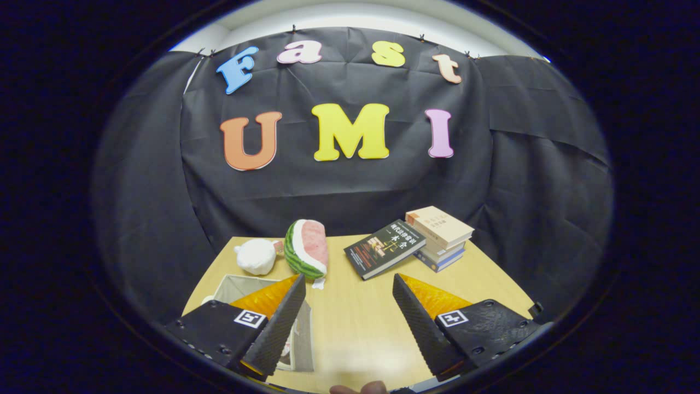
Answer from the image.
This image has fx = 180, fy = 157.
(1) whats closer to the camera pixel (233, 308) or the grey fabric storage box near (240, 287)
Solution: Pretty sure it's pixel (233, 308).
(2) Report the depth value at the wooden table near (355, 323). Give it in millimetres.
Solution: Depth: 346 mm.
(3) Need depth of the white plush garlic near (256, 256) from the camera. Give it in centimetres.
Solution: The white plush garlic near (256, 256) sits about 48.2 cm away.
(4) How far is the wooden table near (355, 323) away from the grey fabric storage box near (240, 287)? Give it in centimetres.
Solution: About 31.1 cm.
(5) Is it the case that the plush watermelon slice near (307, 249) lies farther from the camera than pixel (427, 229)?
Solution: No.
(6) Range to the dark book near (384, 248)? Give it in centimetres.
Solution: Estimated at 57.7 cm.
